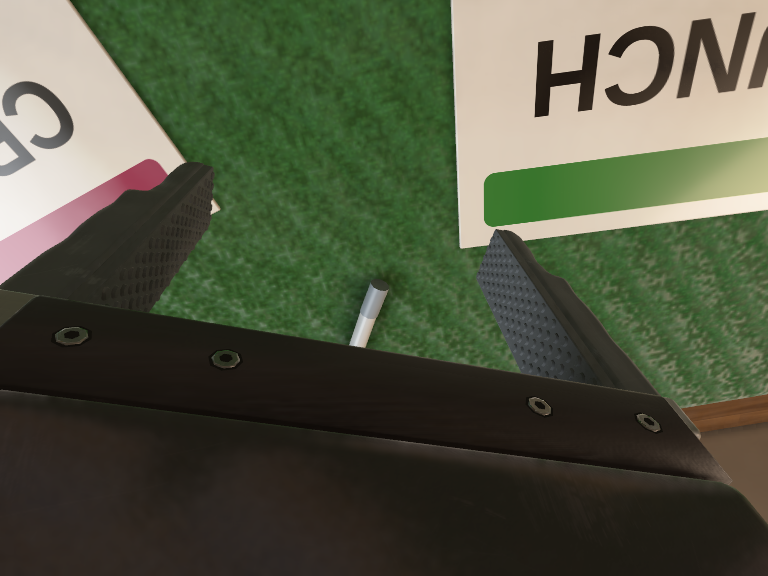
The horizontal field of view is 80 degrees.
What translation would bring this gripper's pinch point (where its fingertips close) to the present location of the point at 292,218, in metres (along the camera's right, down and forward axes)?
(-0.046, -0.019, 0.103)

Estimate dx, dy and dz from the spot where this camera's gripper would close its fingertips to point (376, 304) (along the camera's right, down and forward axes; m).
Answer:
(0.006, 0.036, 0.124)

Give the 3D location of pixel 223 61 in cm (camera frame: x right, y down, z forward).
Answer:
(-8.4, -11.8, 24.0)

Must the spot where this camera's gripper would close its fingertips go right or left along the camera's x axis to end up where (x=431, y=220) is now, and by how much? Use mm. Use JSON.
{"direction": "right", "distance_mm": 42}

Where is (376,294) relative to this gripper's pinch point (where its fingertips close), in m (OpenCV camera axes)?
(0.006, 0.029, 0.119)

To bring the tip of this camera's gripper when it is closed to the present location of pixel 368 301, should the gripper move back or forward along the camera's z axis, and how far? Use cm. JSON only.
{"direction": "forward", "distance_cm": 12.4}

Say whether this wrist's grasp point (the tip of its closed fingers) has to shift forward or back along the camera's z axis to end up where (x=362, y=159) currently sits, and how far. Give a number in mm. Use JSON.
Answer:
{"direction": "forward", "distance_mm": 86}

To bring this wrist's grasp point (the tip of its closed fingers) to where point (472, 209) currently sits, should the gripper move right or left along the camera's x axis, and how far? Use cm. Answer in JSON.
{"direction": "right", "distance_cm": 6.7}

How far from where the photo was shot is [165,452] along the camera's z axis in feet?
0.167

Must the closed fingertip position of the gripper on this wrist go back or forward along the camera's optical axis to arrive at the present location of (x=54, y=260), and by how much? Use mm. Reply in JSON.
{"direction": "back", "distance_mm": 89}

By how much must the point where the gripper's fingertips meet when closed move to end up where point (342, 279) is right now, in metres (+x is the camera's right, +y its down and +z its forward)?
(-0.017, 0.019, 0.128)

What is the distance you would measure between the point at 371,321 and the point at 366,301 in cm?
1.6

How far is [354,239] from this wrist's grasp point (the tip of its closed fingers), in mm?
113

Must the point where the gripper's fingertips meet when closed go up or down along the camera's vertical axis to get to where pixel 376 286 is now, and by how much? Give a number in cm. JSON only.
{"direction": "down", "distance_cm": 2.4}

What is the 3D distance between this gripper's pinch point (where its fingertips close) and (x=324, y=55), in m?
0.114

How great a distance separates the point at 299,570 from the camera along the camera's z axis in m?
0.044

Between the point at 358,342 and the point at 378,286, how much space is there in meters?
0.048

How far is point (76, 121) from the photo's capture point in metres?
0.250

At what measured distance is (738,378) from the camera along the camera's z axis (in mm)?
377
